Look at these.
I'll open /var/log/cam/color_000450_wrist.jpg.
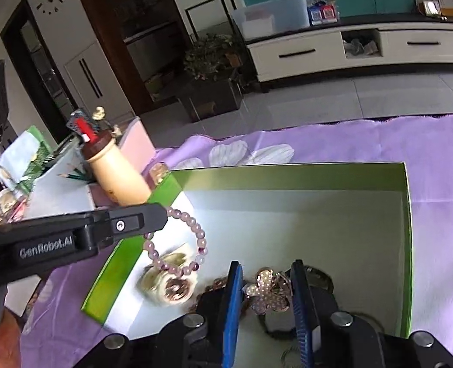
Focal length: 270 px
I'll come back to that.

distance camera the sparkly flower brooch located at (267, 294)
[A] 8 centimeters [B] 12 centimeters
B

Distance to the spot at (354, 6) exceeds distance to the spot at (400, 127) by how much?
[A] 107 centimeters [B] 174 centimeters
A

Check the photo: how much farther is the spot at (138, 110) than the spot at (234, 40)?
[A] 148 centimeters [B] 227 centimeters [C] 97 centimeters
C

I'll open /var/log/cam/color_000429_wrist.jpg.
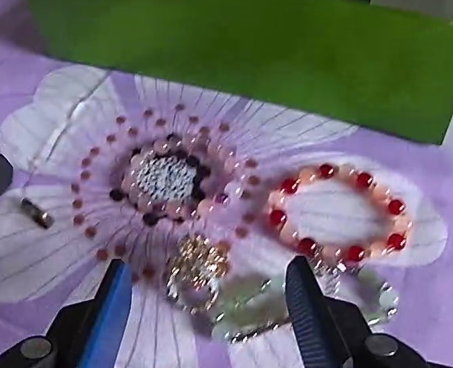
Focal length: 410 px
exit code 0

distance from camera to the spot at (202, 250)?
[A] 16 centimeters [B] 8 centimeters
A

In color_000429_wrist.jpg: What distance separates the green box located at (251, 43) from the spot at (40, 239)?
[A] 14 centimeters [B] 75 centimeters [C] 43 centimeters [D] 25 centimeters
A

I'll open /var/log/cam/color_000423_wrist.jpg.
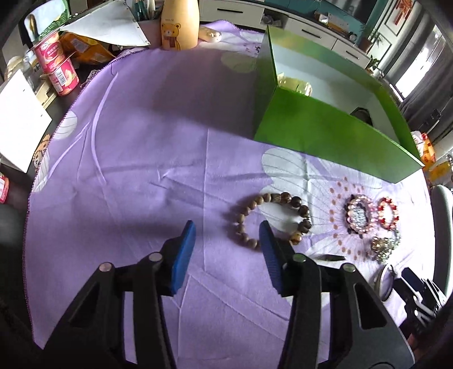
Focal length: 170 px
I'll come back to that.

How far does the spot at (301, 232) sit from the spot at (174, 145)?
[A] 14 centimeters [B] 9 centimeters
A

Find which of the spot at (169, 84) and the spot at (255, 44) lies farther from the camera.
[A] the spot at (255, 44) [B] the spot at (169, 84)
A

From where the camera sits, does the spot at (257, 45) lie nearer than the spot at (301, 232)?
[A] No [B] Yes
A

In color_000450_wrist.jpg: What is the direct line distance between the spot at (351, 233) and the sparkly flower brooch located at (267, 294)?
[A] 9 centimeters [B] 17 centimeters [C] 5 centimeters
B

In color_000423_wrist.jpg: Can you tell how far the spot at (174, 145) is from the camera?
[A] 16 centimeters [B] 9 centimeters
A

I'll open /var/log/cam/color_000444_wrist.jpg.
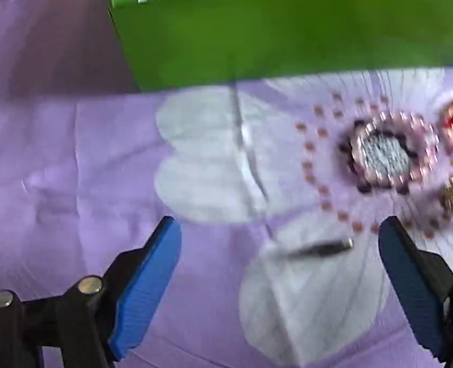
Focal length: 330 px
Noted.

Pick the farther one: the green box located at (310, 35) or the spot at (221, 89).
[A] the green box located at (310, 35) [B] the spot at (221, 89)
B

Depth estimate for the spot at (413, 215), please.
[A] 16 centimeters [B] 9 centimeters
A

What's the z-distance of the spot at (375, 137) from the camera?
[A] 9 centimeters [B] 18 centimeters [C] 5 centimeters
B

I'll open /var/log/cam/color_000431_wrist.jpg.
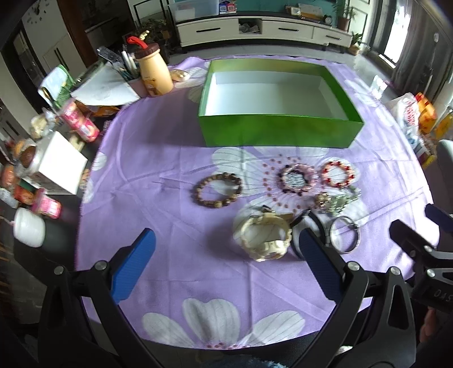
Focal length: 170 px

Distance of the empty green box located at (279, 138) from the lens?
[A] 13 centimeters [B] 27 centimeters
B

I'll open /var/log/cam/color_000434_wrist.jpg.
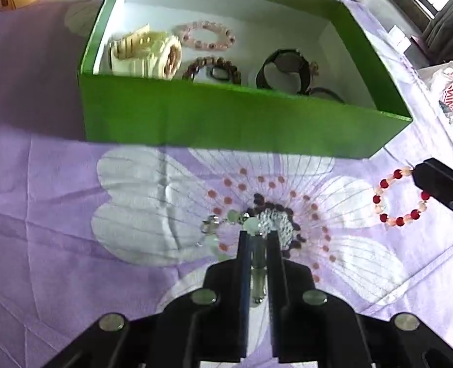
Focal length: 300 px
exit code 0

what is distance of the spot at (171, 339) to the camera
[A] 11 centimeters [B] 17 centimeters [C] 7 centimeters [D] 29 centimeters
C

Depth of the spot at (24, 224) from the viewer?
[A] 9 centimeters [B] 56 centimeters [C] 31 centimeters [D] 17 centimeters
D

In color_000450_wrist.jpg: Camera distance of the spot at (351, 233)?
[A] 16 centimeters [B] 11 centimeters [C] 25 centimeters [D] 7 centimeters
C

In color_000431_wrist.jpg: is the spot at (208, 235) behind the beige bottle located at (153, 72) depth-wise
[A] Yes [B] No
B

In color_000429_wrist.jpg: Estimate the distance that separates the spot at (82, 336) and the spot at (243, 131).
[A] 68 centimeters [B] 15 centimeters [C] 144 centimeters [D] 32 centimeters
B

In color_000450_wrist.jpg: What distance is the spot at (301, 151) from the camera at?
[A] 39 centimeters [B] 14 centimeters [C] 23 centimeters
A

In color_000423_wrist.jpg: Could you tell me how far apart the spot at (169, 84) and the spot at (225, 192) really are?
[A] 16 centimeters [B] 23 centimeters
A

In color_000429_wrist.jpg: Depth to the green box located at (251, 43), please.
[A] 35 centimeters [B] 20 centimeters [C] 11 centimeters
B

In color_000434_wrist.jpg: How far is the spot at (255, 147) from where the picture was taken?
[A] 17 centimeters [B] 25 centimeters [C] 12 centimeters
B

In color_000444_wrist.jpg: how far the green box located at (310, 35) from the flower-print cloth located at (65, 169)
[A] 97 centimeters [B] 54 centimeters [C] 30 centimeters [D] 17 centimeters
D

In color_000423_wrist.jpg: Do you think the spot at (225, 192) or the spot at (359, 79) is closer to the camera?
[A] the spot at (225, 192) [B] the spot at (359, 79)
A

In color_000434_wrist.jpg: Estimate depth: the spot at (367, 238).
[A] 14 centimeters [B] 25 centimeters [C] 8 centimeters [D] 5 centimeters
B

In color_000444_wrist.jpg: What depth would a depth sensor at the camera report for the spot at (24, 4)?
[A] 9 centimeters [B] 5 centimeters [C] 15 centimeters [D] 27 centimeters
D

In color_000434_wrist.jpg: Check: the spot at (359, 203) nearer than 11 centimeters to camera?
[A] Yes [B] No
B

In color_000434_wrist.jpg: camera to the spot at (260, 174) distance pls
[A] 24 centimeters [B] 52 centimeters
A

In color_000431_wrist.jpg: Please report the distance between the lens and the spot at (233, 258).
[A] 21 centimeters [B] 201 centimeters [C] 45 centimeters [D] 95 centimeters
A

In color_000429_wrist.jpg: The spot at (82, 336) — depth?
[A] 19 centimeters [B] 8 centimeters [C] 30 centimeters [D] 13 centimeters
B

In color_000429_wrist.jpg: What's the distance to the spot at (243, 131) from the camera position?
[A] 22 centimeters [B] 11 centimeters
A

